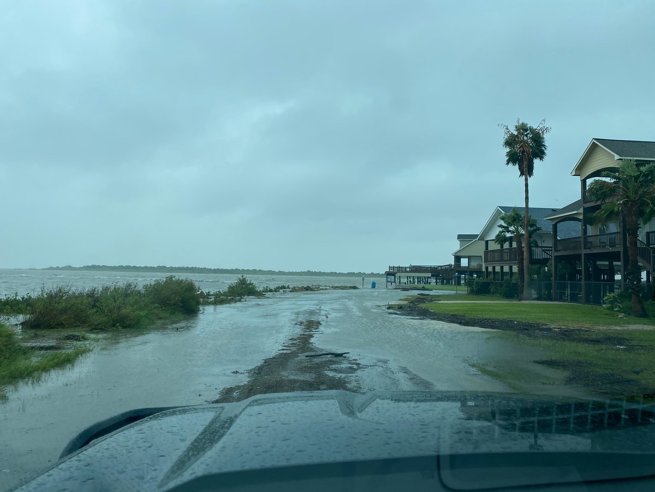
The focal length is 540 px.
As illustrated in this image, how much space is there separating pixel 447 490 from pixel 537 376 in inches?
311

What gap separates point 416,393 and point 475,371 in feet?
21.2

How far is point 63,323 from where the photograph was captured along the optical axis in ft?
58.4

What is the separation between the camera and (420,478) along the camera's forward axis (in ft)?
7.13

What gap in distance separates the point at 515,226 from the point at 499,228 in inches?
480

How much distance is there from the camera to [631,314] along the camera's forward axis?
870 inches

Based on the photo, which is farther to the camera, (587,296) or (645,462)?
(587,296)

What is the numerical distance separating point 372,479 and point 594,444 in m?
1.15

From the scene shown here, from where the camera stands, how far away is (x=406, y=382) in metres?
8.85

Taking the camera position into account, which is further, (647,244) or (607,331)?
(647,244)

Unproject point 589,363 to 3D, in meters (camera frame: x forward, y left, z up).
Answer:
(10.51, -5.14, -2.29)

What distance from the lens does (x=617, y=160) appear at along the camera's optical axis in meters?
27.2

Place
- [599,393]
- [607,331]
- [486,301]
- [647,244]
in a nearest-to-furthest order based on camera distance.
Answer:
[599,393] < [607,331] < [647,244] < [486,301]

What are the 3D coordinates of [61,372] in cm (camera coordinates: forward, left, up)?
(1007, 499, -237)

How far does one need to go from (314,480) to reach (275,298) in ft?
136

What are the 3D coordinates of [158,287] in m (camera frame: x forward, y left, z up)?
(26.27, 8.30, -2.04)

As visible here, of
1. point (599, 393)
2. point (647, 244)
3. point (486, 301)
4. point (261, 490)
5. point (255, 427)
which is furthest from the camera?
point (486, 301)

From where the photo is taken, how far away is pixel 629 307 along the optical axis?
23.0m

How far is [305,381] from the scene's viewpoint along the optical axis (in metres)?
8.67

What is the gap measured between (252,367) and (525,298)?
98.9 feet

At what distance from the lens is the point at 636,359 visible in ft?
35.4

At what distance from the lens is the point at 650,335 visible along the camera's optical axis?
1516 cm

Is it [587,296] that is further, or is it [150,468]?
[587,296]
